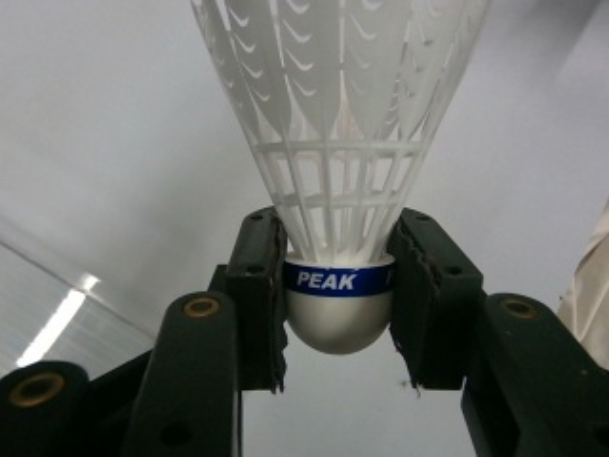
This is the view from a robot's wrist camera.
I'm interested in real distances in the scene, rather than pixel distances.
distance from the spot at x=69, y=107 to the spot at x=413, y=153 is roughly 26.7 cm
distance from the spot at x=531, y=286 to the spot at x=19, y=358 is roughly 32.3 cm
distance from the spot at x=33, y=40 to the spot at x=438, y=271 is roughly 31.4 cm
The depth of the spot at x=19, y=358 is 23.8 cm.
Depth-wise, of the spot at x=438, y=271 and the spot at x=69, y=107, the nearer is the spot at x=438, y=271.
From where the picture was taken, the spot at x=531, y=286 is about 27.6 cm away.
The depth of the spot at x=33, y=40 is 27.0 cm.
From the viewpoint of this photo, the spot at x=29, y=174 is 25.7 cm away.
